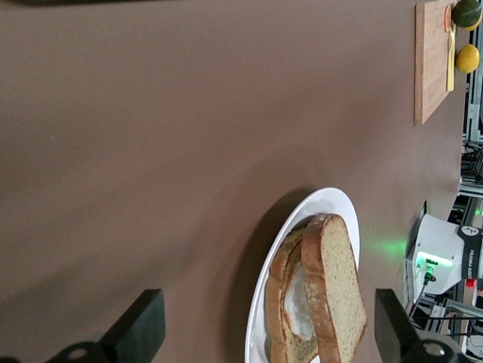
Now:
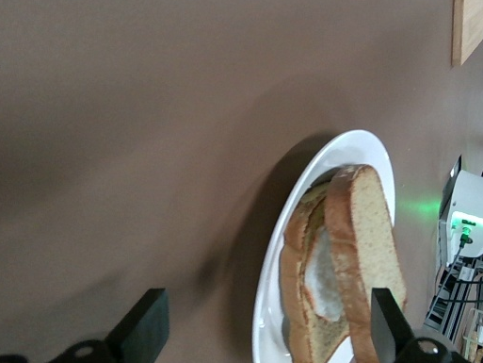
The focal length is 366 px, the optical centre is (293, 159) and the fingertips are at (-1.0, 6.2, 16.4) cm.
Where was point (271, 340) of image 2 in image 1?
[257, 355]
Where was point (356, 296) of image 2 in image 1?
[323, 316]
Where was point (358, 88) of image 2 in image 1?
[331, 151]
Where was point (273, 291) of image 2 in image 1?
[259, 314]
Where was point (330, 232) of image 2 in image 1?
[305, 266]
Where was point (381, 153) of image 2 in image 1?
[348, 204]
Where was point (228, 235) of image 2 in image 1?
[225, 273]
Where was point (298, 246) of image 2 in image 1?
[280, 277]
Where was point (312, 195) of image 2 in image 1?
[291, 237]
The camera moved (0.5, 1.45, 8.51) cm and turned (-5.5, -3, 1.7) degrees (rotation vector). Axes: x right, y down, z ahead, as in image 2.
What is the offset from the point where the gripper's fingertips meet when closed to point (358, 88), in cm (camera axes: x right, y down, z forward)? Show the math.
In image 1: (331, 151)
Lens distortion: small
With the camera's turn undone = (331, 151) rotated by (5.5, 3, -1.7) degrees = (350, 114)
Disparity in y = 114 - 88 = 26 px
Pixels from centre = 114 - 159 = -45 px
Depth = (focal length · move down - pixels from centre · move ahead) / disparity = (366 · 1.45 - (-45) · 8.51) / 26 = (530.7 - (-382.95)) / 26 = 913.65 / 26 = 35.1 cm
Right of the camera = (x - centre x) · depth / focal length = (358 - 293) · 35.1 / 366 = 6.2 cm
Down from the camera = (y - centre y) · depth / focal length = (88 - 159) · 35.1 / 366 = -6.8 cm
From the fingertips = (right, down, depth) - fingertips = (6.2, -6.8, 35.1) - (-1.0, 6.2, 16.4) = (7.2, -13.0, 18.7) cm
Between the fingers? no
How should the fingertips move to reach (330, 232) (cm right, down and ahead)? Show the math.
In image 1: (305, 266)
Lens distortion: small
With the camera's turn undone = (305, 266) rotated by (5.5, 3, -1.7) degrees = (326, 228)
Disparity in x = 326 - 330 = -4 px, too small to triangulate
Estimated depth ≈ 24.6 cm
Right of the camera = (x - centre x) · depth / focal length = (330 - 293) · 24.6 / 366 = 2.5 cm
Down from the camera = (y - centre y) · depth / focal length = (232 - 159) · 24.6 / 366 = 4.9 cm
From the fingertips = (right, down, depth) - fingertips = (2.5, 4.9, 24.6) - (-1.0, 6.2, 16.4) = (3.5, -1.3, 8.2) cm
Between the fingers? no
